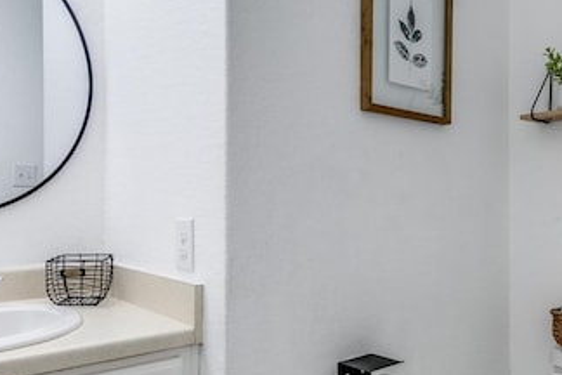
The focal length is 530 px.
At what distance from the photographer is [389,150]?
59.7 inches

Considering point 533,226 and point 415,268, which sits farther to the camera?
point 533,226

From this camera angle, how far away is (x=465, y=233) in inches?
70.3

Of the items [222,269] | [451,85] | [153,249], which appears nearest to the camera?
[222,269]

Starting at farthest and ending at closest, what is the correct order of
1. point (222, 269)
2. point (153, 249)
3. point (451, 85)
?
1. point (451, 85)
2. point (153, 249)
3. point (222, 269)

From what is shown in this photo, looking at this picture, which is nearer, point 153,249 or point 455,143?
point 153,249

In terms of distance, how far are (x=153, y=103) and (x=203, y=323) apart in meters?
0.60

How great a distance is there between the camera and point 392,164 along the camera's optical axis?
1.53m

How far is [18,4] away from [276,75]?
835 mm

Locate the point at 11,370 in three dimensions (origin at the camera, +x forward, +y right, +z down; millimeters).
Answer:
(899, -490, 333)

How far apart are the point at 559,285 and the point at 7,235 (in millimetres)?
1763

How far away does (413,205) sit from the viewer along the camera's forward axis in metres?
1.59

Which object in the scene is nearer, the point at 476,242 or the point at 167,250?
the point at 167,250

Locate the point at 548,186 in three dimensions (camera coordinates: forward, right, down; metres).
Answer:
(1.89, 0.89, 0.00)

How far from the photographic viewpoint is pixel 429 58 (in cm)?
163

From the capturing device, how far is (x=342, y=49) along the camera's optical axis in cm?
140

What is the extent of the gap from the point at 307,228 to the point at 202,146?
12.9 inches

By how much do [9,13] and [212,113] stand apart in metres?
0.77

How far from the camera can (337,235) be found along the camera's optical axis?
137 cm

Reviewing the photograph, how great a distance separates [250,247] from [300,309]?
0.73ft

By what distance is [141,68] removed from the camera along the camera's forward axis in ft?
4.75

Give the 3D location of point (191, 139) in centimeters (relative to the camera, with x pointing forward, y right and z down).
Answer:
(123, -22, -11)

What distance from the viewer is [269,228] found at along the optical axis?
3.98ft
